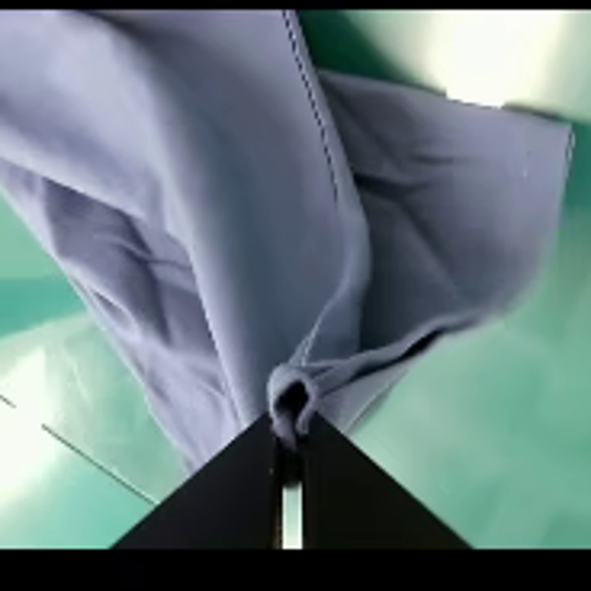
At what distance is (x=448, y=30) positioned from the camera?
29.3 cm

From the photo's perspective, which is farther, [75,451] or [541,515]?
[75,451]

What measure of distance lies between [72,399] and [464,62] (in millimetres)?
355

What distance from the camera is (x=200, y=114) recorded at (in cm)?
31.3

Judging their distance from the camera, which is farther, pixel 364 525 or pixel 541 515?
pixel 541 515

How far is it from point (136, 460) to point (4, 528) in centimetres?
21.9

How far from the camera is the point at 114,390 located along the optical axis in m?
0.485

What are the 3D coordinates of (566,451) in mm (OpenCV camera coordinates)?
(118, 68, 326)

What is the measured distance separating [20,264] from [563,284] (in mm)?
358

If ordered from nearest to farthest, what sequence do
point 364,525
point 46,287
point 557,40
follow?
point 364,525, point 557,40, point 46,287

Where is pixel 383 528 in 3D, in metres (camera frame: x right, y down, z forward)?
(0.013, 0.035, 0.111)

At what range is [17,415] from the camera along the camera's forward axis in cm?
56.0

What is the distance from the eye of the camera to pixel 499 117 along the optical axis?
0.285 meters

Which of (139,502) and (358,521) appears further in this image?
(139,502)

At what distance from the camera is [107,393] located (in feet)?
1.607

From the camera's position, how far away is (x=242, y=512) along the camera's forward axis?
0.367 ft

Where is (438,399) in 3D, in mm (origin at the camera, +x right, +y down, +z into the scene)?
(67, 49, 349)

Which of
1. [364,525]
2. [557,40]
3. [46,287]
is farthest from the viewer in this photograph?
[46,287]

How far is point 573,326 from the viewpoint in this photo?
306mm

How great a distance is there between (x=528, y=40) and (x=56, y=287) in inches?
13.07

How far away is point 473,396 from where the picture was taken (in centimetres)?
34.0

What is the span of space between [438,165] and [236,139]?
84mm

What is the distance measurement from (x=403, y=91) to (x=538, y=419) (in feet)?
0.500
